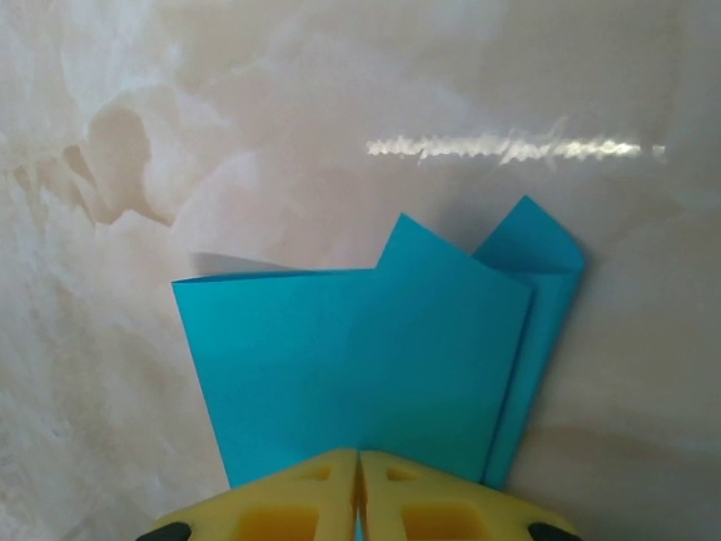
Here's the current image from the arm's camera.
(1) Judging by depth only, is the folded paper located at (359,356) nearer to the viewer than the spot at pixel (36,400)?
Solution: yes
